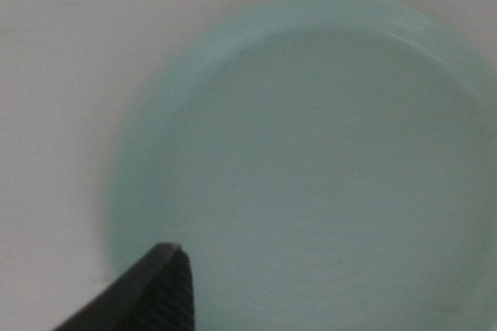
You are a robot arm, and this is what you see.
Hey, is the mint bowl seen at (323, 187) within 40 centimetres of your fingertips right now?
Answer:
yep
